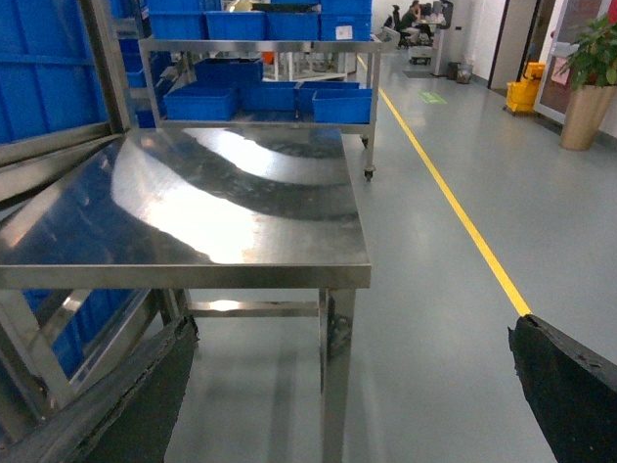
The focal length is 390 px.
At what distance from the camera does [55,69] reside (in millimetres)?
856

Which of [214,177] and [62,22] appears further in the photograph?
[62,22]

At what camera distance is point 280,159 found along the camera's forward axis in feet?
2.747

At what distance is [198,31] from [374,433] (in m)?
2.390

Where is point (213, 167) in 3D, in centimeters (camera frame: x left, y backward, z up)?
(18.9, -79.1, 12.7)

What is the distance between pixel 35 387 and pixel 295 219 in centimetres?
51.3

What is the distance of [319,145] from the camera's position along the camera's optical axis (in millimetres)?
917

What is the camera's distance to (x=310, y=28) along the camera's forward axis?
2.468m

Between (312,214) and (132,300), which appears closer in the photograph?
(312,214)

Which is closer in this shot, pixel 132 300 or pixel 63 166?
pixel 63 166

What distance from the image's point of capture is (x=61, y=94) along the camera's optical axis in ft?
2.883

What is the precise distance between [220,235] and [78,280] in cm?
18.6

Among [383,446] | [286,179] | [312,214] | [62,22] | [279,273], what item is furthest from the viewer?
[383,446]

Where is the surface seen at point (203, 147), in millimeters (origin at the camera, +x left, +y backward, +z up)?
(238, -903, 192)

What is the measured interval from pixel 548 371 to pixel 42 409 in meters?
0.830

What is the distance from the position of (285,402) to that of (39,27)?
1.127 metres

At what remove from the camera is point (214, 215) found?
0.610 meters

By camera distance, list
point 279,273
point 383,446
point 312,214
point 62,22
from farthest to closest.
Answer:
point 383,446, point 62,22, point 312,214, point 279,273

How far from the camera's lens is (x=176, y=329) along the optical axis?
0.091 metres

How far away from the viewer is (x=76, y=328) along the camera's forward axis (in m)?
0.975

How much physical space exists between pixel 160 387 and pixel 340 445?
0.733 metres

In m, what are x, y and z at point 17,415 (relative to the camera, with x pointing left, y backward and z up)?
(0.484, -0.656, -0.306)

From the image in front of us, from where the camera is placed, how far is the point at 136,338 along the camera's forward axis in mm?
1175
